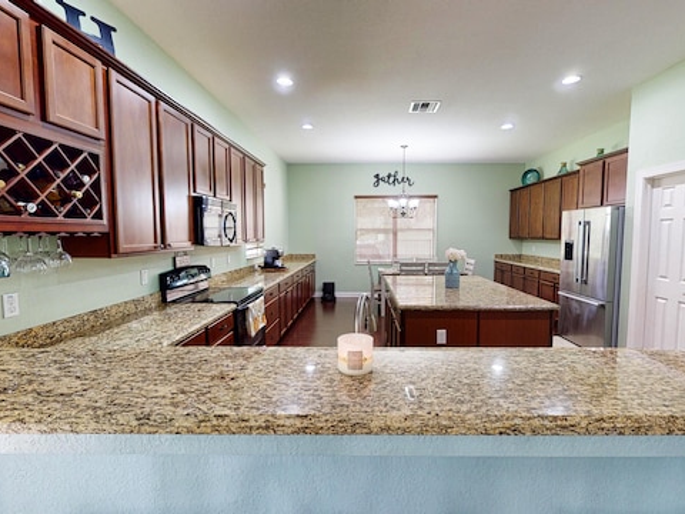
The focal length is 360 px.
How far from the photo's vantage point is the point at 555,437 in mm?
692

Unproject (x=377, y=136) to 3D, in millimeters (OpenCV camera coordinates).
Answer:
(535, -1802, 5419)

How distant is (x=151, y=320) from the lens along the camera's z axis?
2.43 m

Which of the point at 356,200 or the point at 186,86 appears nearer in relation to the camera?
the point at 186,86

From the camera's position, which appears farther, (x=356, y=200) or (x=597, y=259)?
(x=356, y=200)

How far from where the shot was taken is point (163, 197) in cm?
254

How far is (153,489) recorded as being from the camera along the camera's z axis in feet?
2.92

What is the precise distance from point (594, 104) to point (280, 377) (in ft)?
15.9

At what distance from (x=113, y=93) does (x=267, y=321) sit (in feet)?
8.32

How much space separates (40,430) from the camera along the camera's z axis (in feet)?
2.15

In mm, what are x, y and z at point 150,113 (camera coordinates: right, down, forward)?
(-1241, -933, 2421)

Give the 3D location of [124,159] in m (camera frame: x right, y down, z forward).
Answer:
(-1.24, -0.56, 2.13)

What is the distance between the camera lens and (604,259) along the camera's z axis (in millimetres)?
3891

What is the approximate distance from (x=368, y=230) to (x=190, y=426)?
284 inches

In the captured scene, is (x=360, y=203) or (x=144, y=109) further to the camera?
(x=360, y=203)

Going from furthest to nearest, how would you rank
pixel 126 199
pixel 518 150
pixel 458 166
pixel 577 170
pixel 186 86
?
pixel 458 166 → pixel 518 150 → pixel 577 170 → pixel 186 86 → pixel 126 199

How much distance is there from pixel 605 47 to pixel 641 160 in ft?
4.57

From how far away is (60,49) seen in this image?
166 centimetres

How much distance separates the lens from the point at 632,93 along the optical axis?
3.60 metres

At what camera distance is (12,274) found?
5.78 ft

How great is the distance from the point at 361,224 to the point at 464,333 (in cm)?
509

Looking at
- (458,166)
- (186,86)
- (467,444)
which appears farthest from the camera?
(458,166)

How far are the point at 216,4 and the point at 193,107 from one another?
135 centimetres
